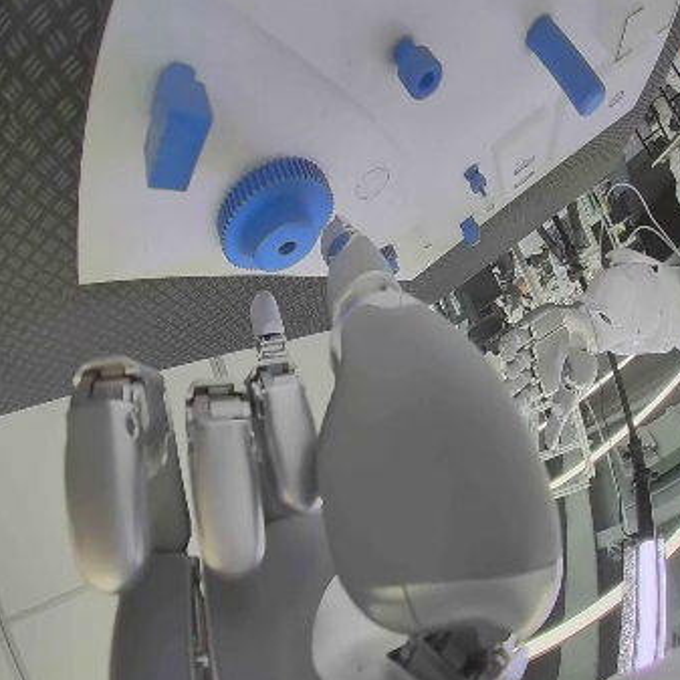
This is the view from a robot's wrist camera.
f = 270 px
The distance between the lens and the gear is 115 millimeters.
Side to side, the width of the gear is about 58 millimeters.
